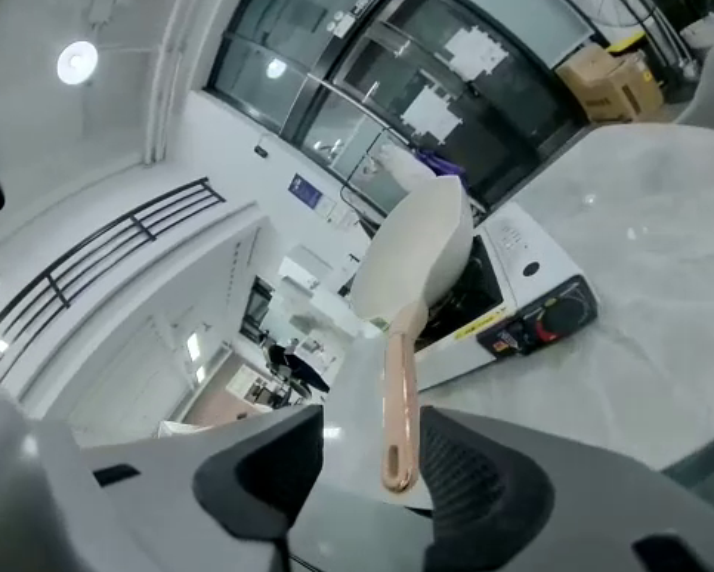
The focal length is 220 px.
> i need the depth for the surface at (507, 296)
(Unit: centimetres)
23 cm
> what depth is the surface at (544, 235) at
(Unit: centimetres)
24 cm
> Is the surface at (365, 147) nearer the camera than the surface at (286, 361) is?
Yes
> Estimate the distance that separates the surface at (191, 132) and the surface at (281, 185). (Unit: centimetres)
195 cm
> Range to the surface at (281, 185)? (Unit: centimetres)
289 cm
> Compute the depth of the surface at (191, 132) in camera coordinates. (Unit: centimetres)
278 cm
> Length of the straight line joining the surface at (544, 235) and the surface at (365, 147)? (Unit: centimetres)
287 cm
